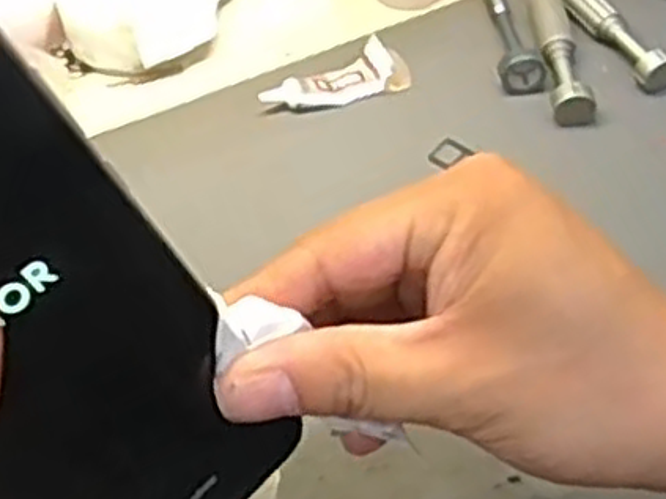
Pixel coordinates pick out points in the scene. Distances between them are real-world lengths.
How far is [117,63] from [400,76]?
126 millimetres

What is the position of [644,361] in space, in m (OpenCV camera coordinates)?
(0.066, 0.023, 0.217)

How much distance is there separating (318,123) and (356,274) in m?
0.196

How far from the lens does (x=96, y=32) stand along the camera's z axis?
43.1cm

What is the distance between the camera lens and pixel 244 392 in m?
0.221

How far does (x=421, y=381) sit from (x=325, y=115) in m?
0.216

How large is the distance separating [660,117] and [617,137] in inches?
0.75

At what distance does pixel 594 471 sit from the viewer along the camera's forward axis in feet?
0.728

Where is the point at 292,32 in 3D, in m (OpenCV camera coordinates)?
(-0.020, -0.103, 0.464)

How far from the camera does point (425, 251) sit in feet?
0.751

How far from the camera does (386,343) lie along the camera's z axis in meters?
0.224

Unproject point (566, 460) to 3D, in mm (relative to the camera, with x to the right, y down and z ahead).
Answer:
(50, 45, 221)

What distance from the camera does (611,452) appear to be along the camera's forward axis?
22.0cm

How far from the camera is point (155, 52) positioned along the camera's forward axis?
433mm

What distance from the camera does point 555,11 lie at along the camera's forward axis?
439 millimetres

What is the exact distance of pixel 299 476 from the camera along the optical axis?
321 mm

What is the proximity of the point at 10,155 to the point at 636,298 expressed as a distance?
0.135 meters

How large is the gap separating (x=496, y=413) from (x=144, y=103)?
254 mm
